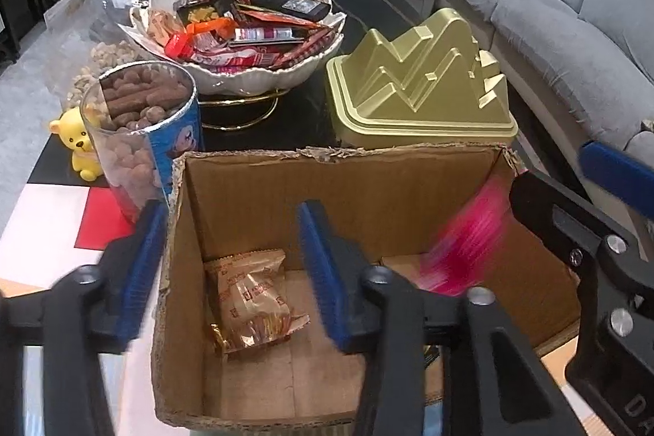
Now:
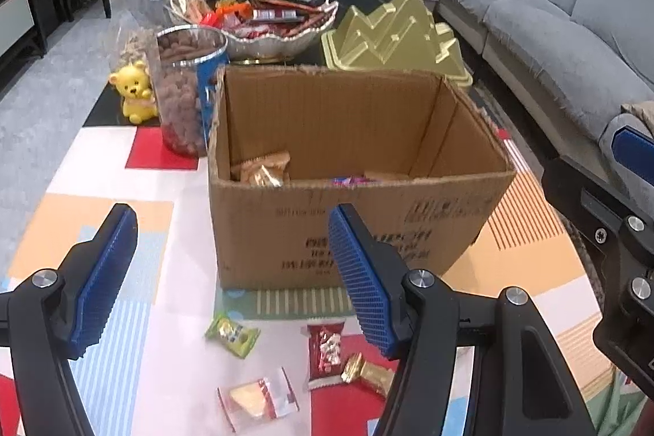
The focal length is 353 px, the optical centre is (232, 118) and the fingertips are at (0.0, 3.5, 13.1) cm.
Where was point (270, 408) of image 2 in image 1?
out of view
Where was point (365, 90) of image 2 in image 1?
[398, 175]
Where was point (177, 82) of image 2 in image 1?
[129, 143]
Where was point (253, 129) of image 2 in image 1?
[233, 225]
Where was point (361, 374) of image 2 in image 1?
out of view
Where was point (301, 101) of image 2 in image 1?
[304, 190]
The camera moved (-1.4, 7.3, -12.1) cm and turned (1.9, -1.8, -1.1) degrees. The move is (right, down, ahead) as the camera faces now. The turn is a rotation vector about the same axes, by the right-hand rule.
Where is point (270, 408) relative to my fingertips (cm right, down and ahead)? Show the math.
Same point in image 1: out of view, so can't triangulate
Depth by eye ≈ 20.3 cm
Right of the camera ≈ 2.9 cm
Down from the camera ≈ 22.4 cm
Offset = (right, down, depth) − fingertips = (2.9, 22.4, 20.3) − (0.0, 3.5, 13.1) = (2.9, 18.9, 7.2) cm
Would closing now pinch that exact spot? no
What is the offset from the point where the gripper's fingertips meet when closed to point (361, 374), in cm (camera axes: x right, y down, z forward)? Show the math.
Same point in image 1: out of view, so can't triangulate
Depth by eye ≈ 21.5 cm
Right of the camera ≈ 10.4 cm
Down from the camera ≈ 20.6 cm
Offset = (right, down, depth) − fingertips = (10.4, 20.6, 21.5) − (0.0, 3.5, 13.1) = (10.4, 17.1, 8.4) cm
Would closing now pinch that exact spot? no
